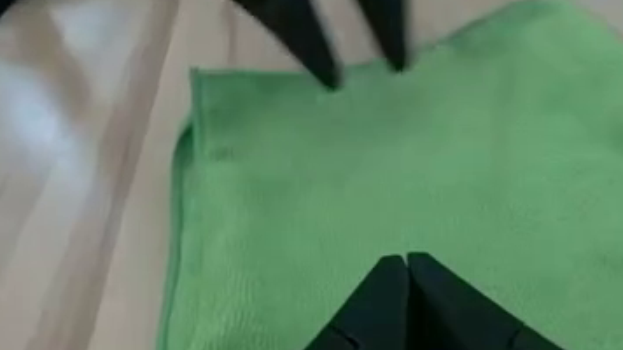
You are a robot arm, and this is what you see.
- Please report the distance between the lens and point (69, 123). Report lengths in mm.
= 330
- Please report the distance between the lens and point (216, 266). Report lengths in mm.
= 198
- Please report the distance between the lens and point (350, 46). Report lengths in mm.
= 320
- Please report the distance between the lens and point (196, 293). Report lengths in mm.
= 191
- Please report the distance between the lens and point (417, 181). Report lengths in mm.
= 211
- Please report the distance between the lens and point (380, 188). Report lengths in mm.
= 213
